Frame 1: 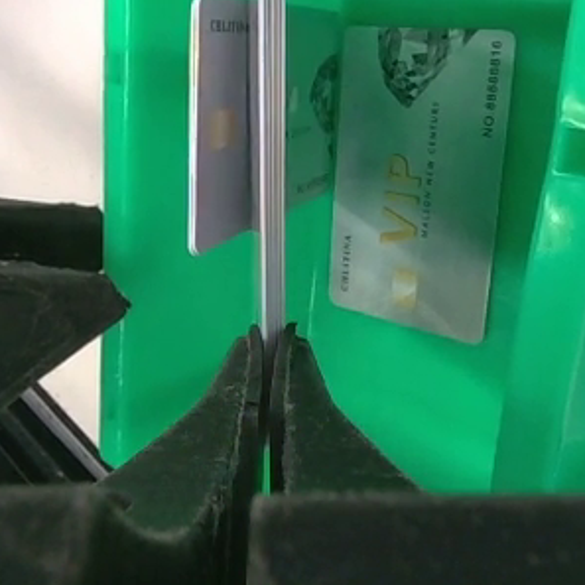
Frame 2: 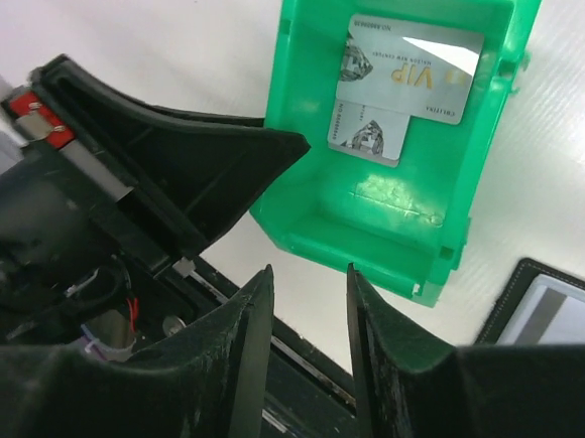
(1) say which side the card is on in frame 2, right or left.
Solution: Right
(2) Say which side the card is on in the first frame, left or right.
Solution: Right
